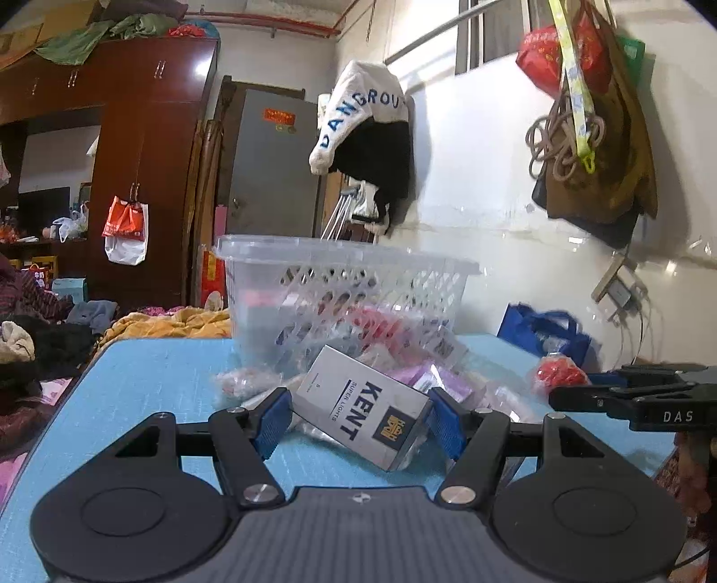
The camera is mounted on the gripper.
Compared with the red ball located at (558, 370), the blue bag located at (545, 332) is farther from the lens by 57.3 centimeters.
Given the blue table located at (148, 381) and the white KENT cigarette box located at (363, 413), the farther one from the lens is the blue table.
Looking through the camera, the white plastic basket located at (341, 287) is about 29.4 centimeters away.
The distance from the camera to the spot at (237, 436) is 8.2 centimeters.
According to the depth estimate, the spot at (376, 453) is 13.1 centimeters from the camera.
